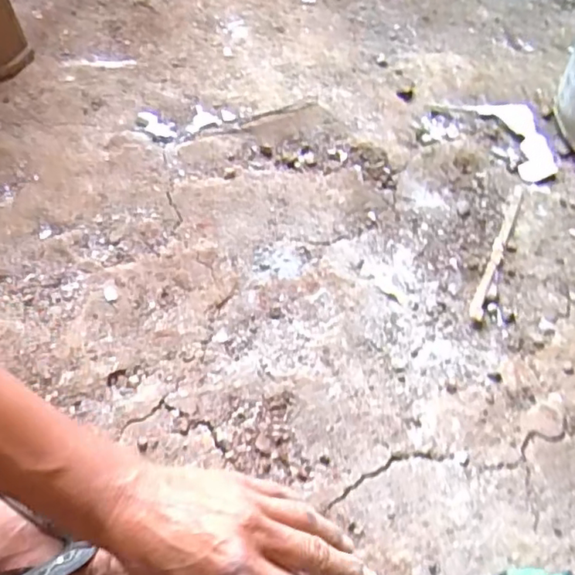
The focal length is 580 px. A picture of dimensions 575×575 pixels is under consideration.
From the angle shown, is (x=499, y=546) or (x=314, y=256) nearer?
(x=499, y=546)

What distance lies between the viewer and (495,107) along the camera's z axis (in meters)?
0.76

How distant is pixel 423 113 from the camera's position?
0.74 metres

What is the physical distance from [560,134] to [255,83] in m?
0.41

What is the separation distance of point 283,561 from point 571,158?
2.008ft

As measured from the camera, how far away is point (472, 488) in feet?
1.68

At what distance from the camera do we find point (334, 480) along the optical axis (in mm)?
513

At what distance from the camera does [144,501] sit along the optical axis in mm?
360

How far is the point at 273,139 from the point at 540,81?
15.27 inches

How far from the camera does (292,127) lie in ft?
2.36

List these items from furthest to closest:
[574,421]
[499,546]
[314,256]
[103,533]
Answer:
[314,256], [574,421], [499,546], [103,533]

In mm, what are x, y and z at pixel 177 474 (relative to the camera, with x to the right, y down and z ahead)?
(-75, 128, 393)

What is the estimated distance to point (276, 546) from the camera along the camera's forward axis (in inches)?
14.43

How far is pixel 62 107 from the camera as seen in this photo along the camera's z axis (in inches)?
27.99

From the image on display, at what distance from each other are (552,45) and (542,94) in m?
0.13

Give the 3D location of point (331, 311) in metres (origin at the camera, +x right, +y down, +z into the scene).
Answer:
(0.045, 0.024, 0.598)

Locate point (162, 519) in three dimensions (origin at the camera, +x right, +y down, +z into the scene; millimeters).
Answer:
(-77, 143, 356)

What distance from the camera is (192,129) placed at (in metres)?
0.71

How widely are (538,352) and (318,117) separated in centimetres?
38.2

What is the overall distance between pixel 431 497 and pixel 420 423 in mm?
68

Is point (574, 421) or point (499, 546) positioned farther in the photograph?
point (574, 421)

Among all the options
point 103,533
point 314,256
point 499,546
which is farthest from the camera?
point 314,256

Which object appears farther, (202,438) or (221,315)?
(221,315)
